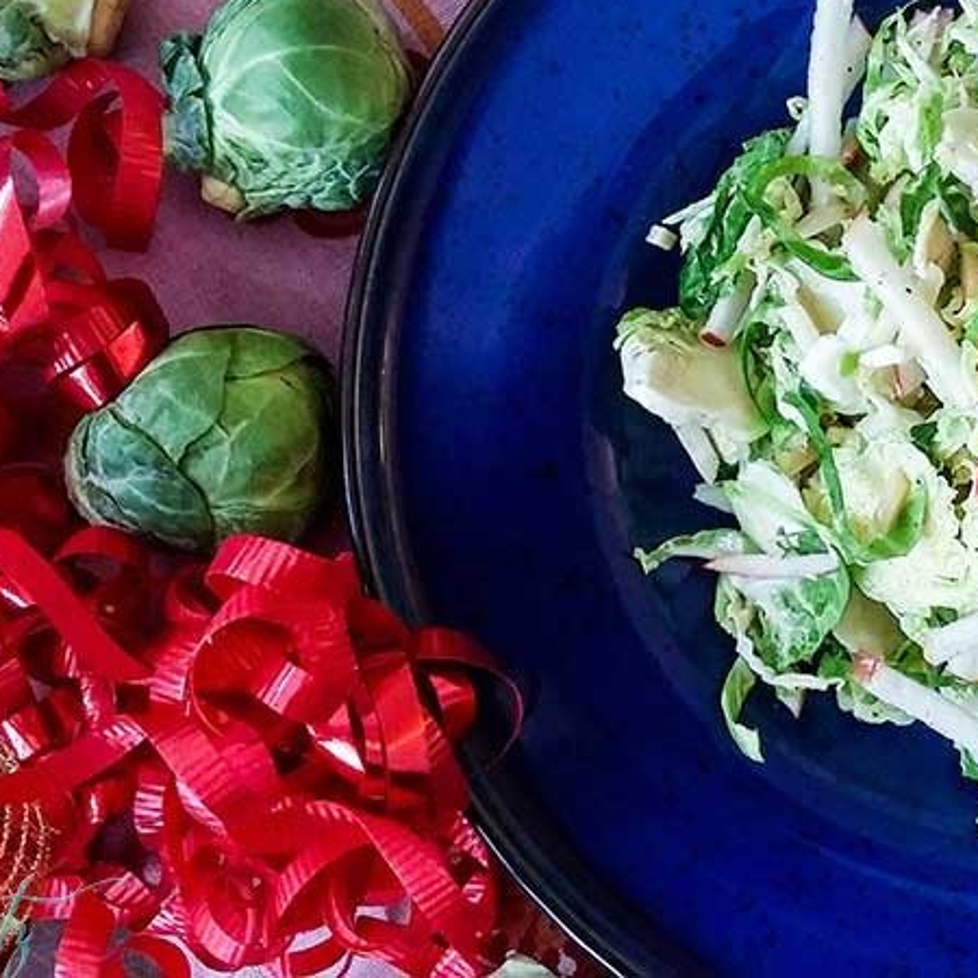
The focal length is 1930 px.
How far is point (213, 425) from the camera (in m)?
0.32
